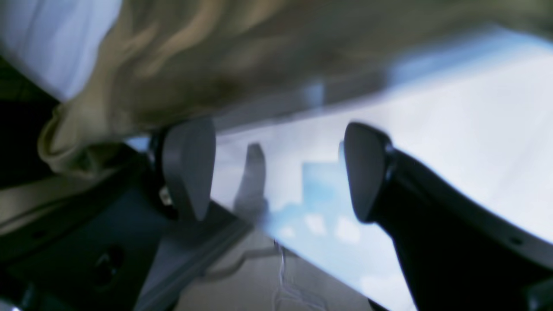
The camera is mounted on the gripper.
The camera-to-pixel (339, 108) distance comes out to 15.8 centimeters.
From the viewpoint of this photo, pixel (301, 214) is 19.3 centimeters away.
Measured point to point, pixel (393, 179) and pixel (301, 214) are 12.9 centimeters apart.
